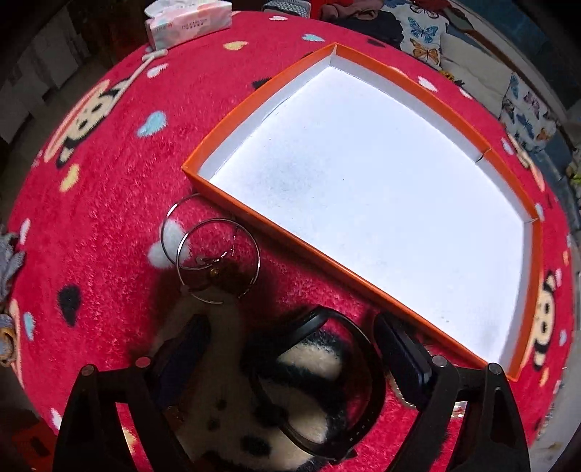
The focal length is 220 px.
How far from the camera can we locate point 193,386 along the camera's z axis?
0.104 metres

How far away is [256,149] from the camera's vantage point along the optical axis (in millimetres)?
137

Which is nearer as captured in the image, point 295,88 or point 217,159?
point 217,159

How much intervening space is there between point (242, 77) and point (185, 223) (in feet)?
0.503

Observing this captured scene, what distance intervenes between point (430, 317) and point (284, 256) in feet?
0.349

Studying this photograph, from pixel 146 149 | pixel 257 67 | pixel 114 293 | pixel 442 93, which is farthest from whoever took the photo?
pixel 442 93

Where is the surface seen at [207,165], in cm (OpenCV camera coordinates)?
(-4.8, -5.0, 11.6)

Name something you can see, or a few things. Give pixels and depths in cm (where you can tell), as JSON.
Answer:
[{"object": "box", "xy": [225, 145], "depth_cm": 12.1}, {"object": "black wristband", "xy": [363, 349], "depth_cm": 11.7}, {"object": "black band", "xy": [327, 381]}, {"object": "orange tray", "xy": [232, 203], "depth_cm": 9.8}]

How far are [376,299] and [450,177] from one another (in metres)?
0.138

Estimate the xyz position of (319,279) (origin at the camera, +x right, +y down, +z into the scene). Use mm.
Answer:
(16, 15, 124)

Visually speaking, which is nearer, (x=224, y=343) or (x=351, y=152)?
(x=224, y=343)

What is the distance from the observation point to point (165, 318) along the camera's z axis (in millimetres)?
111

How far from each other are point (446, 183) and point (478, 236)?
0.178 feet

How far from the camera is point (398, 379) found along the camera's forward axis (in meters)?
0.079

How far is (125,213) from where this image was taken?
123 mm

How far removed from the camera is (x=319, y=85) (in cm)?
15.7

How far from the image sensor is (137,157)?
0.134 meters

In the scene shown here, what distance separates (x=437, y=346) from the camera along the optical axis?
12.2cm
